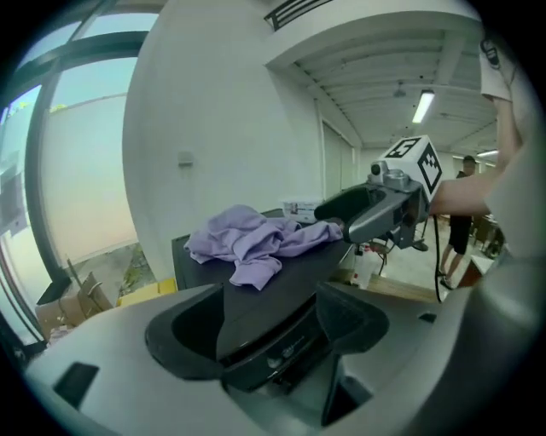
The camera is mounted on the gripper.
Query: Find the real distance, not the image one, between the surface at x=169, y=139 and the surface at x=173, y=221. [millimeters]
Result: 516
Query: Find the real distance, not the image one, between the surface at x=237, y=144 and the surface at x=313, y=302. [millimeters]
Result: 1087
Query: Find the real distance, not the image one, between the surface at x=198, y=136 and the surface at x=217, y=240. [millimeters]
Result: 817
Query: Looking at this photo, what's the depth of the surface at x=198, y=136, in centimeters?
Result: 70.1
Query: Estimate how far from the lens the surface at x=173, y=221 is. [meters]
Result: 0.694
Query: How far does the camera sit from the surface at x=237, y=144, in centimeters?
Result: 91.2
